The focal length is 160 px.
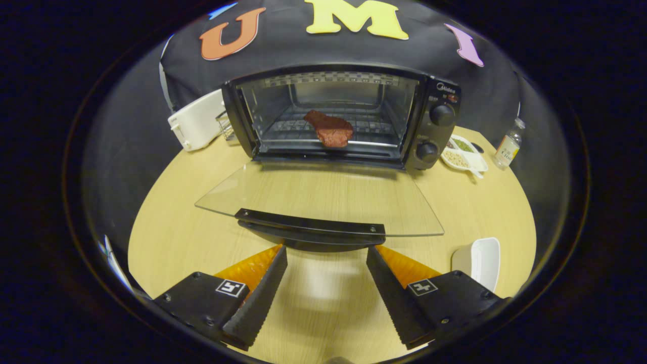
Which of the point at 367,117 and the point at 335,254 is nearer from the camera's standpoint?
the point at 335,254

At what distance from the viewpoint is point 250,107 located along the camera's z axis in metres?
0.217

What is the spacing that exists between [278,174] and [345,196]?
131 millimetres

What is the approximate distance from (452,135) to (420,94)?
32.2 centimetres

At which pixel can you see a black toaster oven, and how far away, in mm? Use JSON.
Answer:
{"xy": [434, 126], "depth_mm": 177}

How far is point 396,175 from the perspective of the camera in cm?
27.6

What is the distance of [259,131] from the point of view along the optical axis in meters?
0.259

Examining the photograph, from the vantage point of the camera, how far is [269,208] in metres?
0.232

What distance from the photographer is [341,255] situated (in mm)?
179

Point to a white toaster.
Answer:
(196, 121)

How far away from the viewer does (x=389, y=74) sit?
143 mm

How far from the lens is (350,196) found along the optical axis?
0.246 m

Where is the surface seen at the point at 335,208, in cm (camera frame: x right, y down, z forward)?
(1.0, 3.9, 23.1)

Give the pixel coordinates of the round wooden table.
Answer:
(172, 222)

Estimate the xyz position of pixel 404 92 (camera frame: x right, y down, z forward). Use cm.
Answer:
(12.2, -16.9, 19.9)

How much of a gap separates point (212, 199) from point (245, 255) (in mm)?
146

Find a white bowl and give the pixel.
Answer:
(480,260)

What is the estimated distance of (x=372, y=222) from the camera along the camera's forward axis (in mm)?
211

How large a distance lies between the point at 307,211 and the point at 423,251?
176 mm

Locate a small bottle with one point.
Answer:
(508, 144)

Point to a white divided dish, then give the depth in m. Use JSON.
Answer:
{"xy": [464, 153], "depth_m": 0.297}

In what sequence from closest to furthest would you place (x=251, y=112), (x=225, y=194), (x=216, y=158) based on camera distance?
(x=251, y=112)
(x=225, y=194)
(x=216, y=158)
